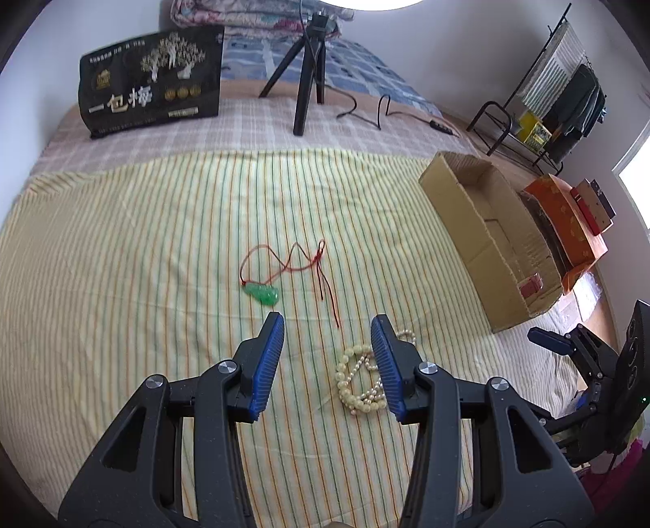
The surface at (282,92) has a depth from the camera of 0.402 metres.
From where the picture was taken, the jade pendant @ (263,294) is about 0.204 metres away.
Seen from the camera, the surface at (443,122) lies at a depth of 0.589 metres.
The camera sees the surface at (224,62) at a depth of 0.468 metres.
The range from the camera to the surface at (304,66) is 0.289 metres.
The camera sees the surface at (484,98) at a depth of 1.523 metres.
